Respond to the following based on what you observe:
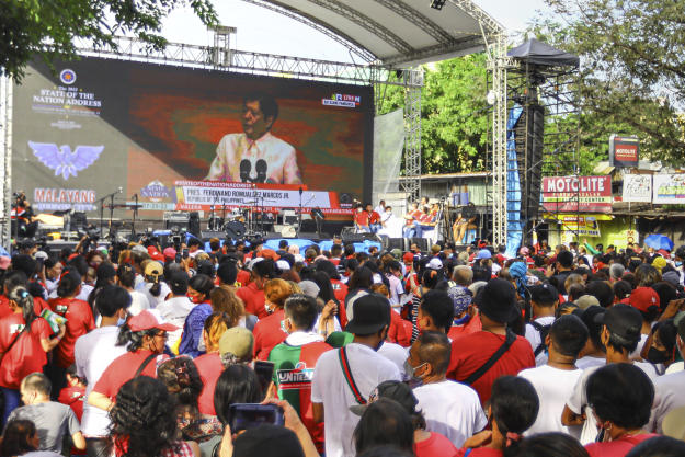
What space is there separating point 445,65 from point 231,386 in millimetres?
42399

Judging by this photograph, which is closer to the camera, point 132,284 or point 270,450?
point 270,450

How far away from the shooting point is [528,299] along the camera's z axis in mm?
7047

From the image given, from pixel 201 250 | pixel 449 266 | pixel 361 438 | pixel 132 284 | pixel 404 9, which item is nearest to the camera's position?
pixel 361 438

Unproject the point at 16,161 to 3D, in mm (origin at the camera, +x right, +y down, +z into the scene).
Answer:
(-8576, -1745, 22038)

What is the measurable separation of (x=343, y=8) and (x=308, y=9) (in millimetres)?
1328

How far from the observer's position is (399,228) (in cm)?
2237

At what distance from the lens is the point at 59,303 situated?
6.13m

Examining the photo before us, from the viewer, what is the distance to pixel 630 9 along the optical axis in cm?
2558

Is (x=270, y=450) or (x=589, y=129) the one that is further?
(x=589, y=129)

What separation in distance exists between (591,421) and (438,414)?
25.0 inches

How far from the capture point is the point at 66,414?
180 inches

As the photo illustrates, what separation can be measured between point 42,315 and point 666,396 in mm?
4280

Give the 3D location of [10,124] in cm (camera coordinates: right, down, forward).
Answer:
(-869, -271, 2195)

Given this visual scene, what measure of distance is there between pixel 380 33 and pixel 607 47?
7220 millimetres

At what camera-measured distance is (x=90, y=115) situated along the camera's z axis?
2309 cm

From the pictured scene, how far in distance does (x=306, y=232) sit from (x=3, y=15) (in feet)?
46.8

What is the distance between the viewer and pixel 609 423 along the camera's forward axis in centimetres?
284

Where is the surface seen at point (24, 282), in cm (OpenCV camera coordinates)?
(-234, 40, 609)

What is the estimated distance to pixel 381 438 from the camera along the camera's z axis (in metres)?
2.55

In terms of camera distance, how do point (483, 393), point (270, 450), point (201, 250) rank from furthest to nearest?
point (201, 250)
point (483, 393)
point (270, 450)

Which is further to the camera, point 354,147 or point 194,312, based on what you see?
point 354,147

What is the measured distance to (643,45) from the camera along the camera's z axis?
25.5 metres
